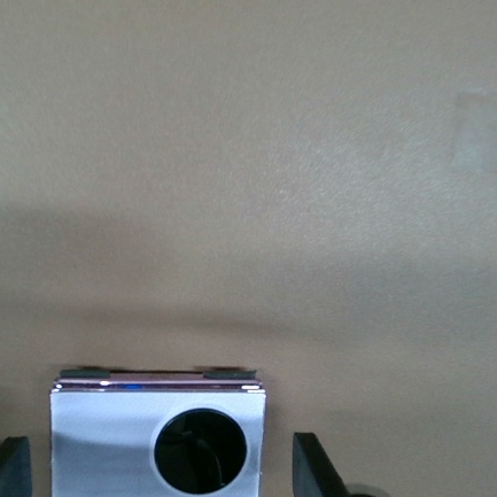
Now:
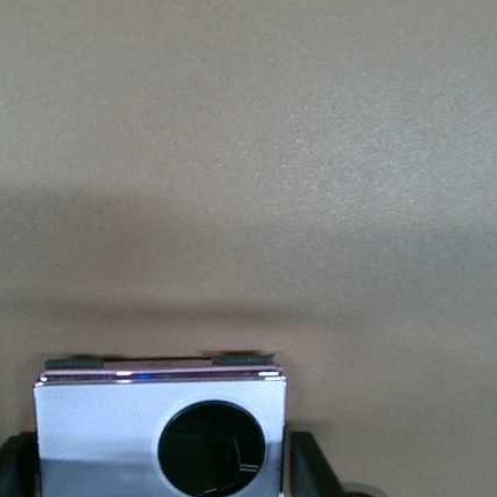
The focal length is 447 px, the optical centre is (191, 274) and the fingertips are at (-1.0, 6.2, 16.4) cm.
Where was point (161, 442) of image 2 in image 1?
[158, 444]
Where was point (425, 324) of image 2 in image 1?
[385, 348]
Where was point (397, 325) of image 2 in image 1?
[362, 349]
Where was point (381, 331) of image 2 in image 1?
[348, 353]
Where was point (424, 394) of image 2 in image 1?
[384, 409]
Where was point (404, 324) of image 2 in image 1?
[367, 348]
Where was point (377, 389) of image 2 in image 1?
[343, 403]
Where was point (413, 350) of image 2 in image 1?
[375, 371]
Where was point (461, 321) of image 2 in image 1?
[416, 347]
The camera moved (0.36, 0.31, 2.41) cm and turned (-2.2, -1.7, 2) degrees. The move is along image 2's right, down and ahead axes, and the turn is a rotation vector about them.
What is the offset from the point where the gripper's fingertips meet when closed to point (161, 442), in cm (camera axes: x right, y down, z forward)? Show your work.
In image 1: (158, 444)
Lens distortion: small
With the camera's turn undone = (158, 444) rotated by (2.2, 1.7, -2) degrees = (177, 425)
Disparity in y = 425 − 442 = -17 px
Pixels from centre = 425 − 274 = 151 px
Depth = (focal length × move down − pixels from centre × move ahead) / disparity = (447 × 0.31 − 151 × 2.41) / (-17) = (138.57 − 363.91) / (-17) = -225.34 / (-17) = 13.3 cm
Right of the camera = (x − centre x) × depth / focal length = (161 − 191) × 13.3 / 447 = -0.9 cm
Down from the camera = (y − centre y) × depth / focal length = (442 − 274) × 13.3 / 447 = 5.0 cm
Offset = (right, down, depth) − fingertips = (-0.9, 5.0, 13.3) − (-1.0, 6.2, 16.4) = (0.1, -1.2, -3.1) cm
Between the fingers? maybe
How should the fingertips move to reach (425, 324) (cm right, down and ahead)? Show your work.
In image 1: (385, 348)
Lens distortion: small
With the camera's turn undone = (385, 348) rotated by (2.2, 1.7, -2) degrees = (402, 324)
Disparity in x = 402 − 425 = -23 px
Pixels from centre = 402 − 191 = 211 px
Depth = (focal length × move right − pixels from centre × move ahead) / disparity = (447 × 0.36 − 211 × 2.41) / (-23) = (160.92 − 508.51) / (-23) = -347.59 / (-23) = 15.1 cm
Right of the camera = (x − centre x) × depth / focal length = (425 − 191) × 15.1 / 447 = 7.9 cm
Down from the camera = (y − centre y) × depth / focal length = (324 − 274) × 15.1 / 447 = 1.7 cm
Offset = (right, down, depth) − fingertips = (7.9, 1.7, 15.1) − (-1.0, 6.2, 16.4) = (8.9, -4.5, -1.3) cm
Between the fingers? no
